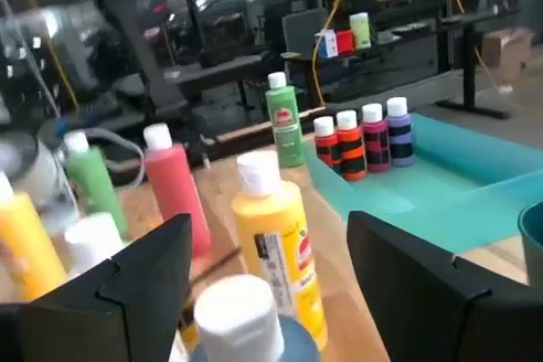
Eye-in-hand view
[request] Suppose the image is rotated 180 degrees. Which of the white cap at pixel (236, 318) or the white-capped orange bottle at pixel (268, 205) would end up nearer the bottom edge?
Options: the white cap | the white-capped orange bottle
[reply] the white-capped orange bottle
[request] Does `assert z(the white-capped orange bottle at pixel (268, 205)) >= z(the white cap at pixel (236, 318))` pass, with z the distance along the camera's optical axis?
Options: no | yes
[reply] yes
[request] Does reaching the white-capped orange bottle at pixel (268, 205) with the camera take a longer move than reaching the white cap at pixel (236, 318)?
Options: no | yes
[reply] yes
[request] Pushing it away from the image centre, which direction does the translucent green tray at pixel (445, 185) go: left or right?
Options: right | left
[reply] right
